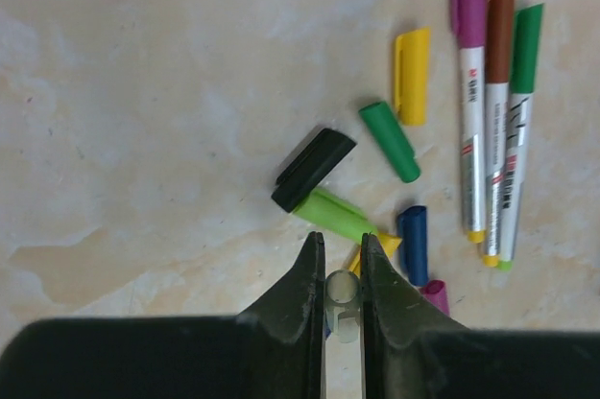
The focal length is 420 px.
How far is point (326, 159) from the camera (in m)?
0.171
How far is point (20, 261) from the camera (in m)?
0.146
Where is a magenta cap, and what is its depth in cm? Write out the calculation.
Pixel: (469, 15)
Edge pixels: (451, 4), (485, 4)
Size in the image = 485 − 451 = 34 px
True size ≈ 1.4 cm
Distance from the camera = focal length × true size ÷ size in the image = 420 × 1.4 ÷ 34 = 17.3 cm
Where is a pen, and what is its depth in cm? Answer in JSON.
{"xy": [501, 1], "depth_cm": 18.6}
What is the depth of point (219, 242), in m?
0.173
